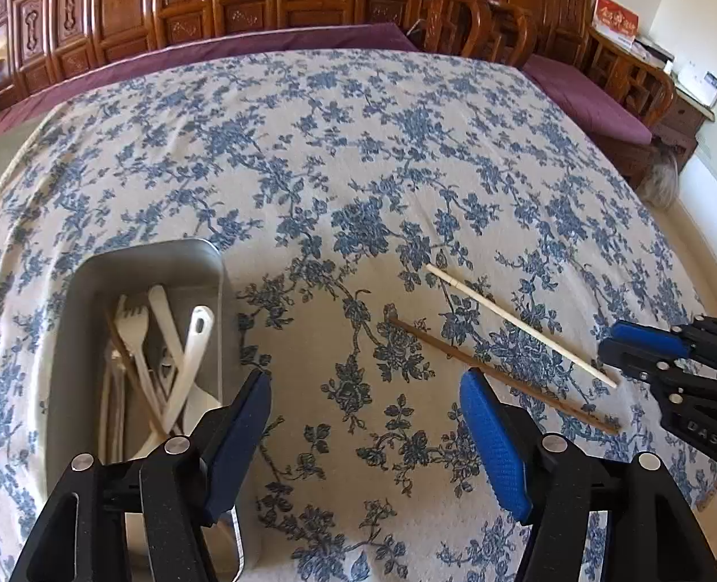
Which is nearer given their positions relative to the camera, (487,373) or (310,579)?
(310,579)

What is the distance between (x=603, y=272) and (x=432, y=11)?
925 mm

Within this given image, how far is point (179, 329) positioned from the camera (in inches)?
9.05

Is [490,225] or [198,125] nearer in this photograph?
[490,225]

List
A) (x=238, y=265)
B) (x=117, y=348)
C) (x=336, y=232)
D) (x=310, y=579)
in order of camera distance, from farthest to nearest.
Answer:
(x=336, y=232), (x=238, y=265), (x=117, y=348), (x=310, y=579)

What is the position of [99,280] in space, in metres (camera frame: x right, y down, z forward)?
(-0.191, -0.007, 0.208)

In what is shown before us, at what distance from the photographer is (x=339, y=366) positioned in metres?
0.229

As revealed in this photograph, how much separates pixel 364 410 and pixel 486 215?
0.218 meters

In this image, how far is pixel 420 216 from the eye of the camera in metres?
0.309

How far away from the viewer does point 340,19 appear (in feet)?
3.091

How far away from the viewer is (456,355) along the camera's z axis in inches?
9.31

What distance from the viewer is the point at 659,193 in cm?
115.7

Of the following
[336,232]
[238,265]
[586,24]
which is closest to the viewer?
[238,265]

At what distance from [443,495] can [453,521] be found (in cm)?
2.0

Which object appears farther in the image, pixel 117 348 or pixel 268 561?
pixel 117 348

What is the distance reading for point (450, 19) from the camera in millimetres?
683

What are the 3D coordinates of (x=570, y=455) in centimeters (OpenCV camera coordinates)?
(5.1, 4.1, 6.8)

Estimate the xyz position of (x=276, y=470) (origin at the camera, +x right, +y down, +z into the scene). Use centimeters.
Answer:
(-5.0, 10.9, 18.9)

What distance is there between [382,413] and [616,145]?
1112mm

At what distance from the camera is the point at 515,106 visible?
0.473m

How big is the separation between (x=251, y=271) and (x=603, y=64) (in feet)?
5.144

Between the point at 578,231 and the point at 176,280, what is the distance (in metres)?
0.388

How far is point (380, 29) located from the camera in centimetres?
91.6
